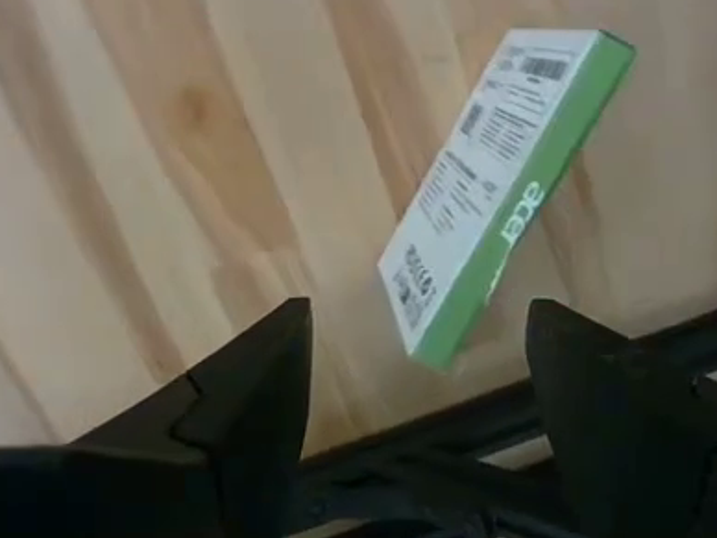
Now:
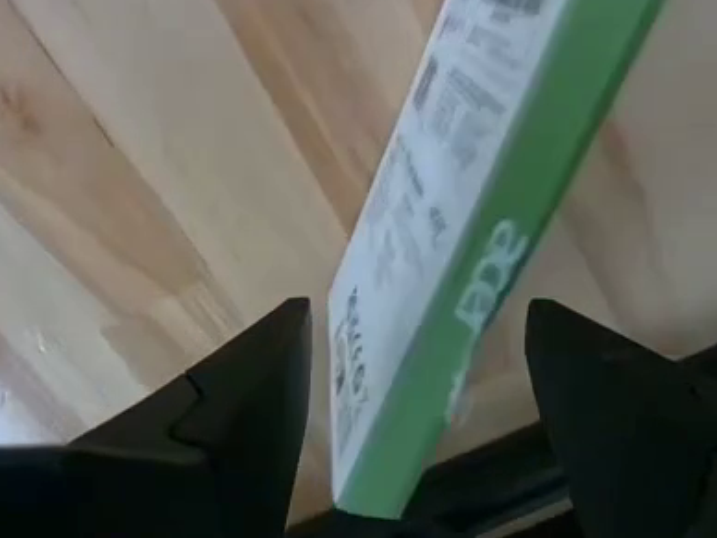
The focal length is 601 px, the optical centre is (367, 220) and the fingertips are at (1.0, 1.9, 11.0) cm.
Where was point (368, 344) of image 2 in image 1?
[433, 268]
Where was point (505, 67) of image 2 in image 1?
[536, 105]
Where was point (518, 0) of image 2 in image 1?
[545, 73]
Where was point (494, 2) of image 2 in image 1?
[528, 73]
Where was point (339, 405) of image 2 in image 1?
[406, 308]
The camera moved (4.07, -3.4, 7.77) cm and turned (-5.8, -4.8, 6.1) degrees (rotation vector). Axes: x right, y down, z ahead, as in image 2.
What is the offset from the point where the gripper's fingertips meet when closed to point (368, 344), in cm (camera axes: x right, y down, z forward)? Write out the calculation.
In image 1: (433, 268)
Lens distortion: small
Corrected for the turn = (433, 268) rotated by (5.8, 4.8, -6.1) degrees = (486, 197)
Disparity in y = 197 - 344 = -147 px
Pixels from centre = 197 - 220 = -23 px
Depth = (focal length · move down - pixels from centre · move ahead) / disparity = (601 · (-3.4) - (-23) · 7.77) / (-147) = (-2043.4 - (-178.71)) / (-147) = -1864.69 / (-147) = 12.7 cm
Right of the camera = (x - centre x) · depth / focal length = (368 - 367) · 12.7 / 601 = 0.0 cm
Down from the camera = (y - centre y) · depth / focal length = (344 - 220) · 12.7 / 601 = 2.6 cm
Offset = (right, down, depth) - fingertips = (0.0, 2.6, 12.7) - (1.0, 1.9, 11.0) = (-1.0, 0.7, 1.7) cm
If I closed now, would that point be between the fingertips? maybe
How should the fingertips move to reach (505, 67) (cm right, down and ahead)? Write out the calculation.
In image 1: (536, 105)
Lens distortion: small
Corrected for the turn = (536, 105) rotated by (5.8, 4.8, -6.1) degrees = (580, 15)
Disparity in x = 580 - 505 = 75 px
Pixels from centre = 580 - 367 = 213 px
Depth = (focal length · move right - pixels from centre · move ahead) / disparity = (601 · 4.07 - 213 · 7.77) / 75 = (2446.07 - 1655.01) / 75 = 791.06 / 75 = 10.5 cm
Right of the camera = (x - centre x) · depth / focal length = (505 - 367) · 10.5 / 601 = 2.4 cm
Down from the camera = (y - centre y) · depth / focal length = (67 - 220) · 10.5 / 601 = -2.7 cm
Offset = (right, down, depth) - fingertips = (2.4, -2.7, 10.5) - (1.0, 1.9, 11.0) = (1.4, -4.6, -0.5) cm
If I closed now, would that point be between the fingertips? no
